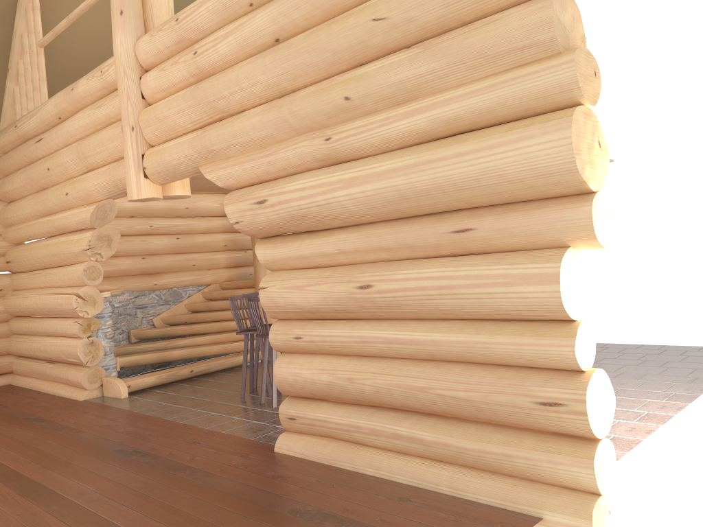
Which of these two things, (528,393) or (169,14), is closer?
(528,393)

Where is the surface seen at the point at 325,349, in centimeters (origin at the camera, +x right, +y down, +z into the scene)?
(-22, 73, 513)

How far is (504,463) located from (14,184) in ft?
30.8

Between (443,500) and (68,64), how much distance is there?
1024cm

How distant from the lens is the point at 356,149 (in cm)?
479

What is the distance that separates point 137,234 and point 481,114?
8241 millimetres

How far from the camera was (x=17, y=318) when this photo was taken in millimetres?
10706

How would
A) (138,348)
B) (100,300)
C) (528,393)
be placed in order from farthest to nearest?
(138,348), (100,300), (528,393)

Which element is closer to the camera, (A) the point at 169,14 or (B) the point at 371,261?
(B) the point at 371,261

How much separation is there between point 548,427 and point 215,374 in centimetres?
711

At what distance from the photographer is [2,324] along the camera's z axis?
1079 centimetres

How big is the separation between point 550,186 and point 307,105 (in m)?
2.23

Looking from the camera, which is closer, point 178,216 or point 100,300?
point 100,300

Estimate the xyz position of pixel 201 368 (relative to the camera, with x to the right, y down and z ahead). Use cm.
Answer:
(-240, 168, 972)

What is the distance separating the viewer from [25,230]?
395 inches

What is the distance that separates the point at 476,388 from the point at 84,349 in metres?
6.57

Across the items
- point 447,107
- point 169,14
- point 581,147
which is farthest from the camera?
point 169,14

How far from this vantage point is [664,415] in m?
5.56

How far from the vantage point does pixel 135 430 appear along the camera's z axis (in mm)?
6715

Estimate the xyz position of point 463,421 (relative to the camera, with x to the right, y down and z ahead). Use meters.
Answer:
(0.79, 1.12, 4.30)

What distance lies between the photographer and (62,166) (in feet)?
28.6

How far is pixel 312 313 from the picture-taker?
17.2 ft

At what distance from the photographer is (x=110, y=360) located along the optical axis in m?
9.04
